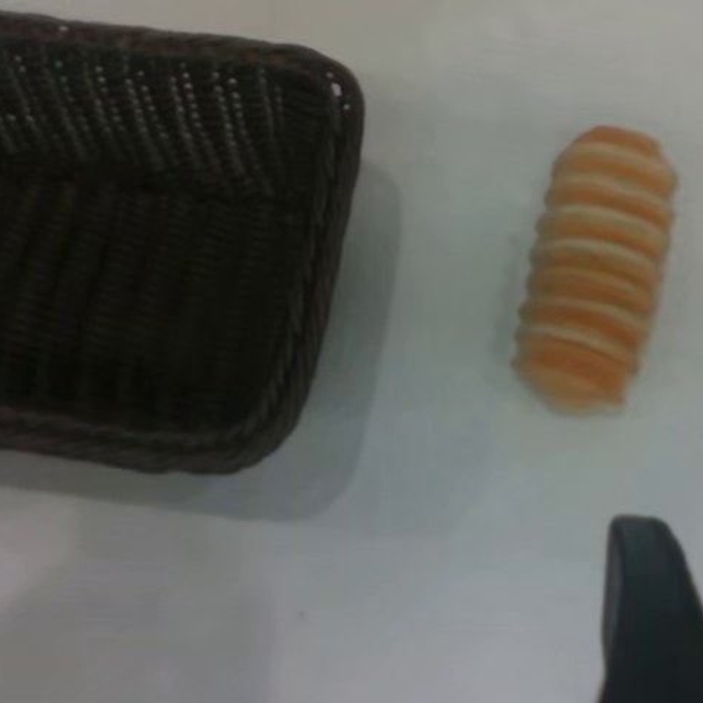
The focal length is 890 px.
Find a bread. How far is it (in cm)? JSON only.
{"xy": [604, 227], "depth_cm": 41.9}
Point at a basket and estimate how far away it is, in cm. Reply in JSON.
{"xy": [167, 182], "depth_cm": 48.9}
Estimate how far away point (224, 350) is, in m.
0.454
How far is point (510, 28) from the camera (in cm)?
52.1
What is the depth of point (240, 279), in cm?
46.9
